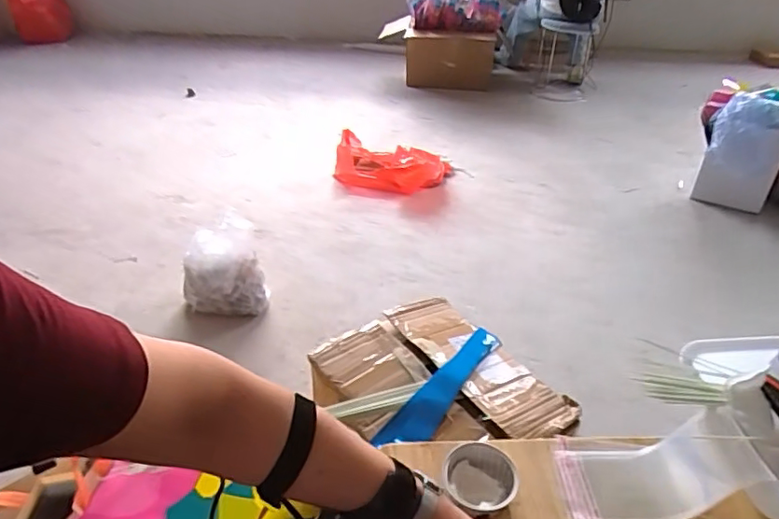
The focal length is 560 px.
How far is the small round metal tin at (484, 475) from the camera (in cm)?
62.1
